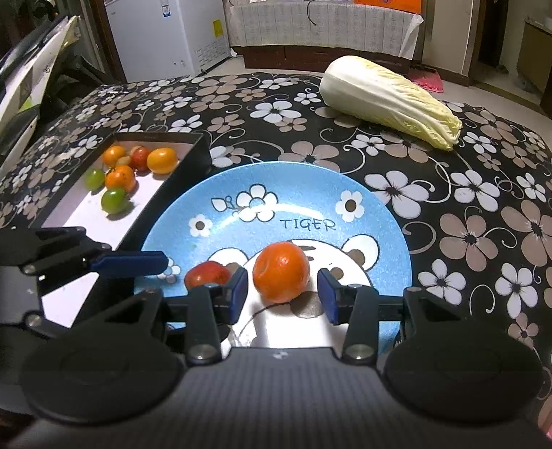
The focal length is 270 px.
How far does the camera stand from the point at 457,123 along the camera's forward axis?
10.30 inches

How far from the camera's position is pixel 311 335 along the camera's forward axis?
17.4 centimetres

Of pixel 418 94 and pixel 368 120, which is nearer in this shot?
pixel 418 94

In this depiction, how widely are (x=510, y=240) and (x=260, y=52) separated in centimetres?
187.3

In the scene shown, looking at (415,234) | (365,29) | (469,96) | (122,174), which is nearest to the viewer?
(415,234)

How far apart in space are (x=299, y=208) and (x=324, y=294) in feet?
0.43

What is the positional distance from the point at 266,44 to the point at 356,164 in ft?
5.51

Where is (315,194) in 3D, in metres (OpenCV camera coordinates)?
(0.036, -0.027, 0.240)

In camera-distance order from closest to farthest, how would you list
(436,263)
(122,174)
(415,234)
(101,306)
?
(101,306), (436,263), (415,234), (122,174)

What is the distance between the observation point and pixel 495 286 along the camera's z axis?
176 millimetres

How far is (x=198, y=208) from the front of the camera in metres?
0.24

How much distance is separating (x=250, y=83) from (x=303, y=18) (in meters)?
1.29

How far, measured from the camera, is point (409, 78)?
1.39m

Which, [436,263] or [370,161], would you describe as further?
[370,161]

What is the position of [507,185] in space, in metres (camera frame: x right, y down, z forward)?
(0.297, -0.045, 0.245)

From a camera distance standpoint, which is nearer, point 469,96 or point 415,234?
point 415,234

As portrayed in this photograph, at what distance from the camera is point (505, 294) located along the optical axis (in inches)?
6.64

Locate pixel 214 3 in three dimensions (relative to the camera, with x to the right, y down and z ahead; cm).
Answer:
(-48.7, -168.3, 149.5)

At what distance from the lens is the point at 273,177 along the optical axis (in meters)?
0.25

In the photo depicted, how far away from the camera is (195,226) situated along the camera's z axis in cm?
23.4

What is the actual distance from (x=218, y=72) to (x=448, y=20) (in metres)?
1.75

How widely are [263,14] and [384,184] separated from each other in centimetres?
168.1

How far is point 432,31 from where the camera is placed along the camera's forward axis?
1.27 metres
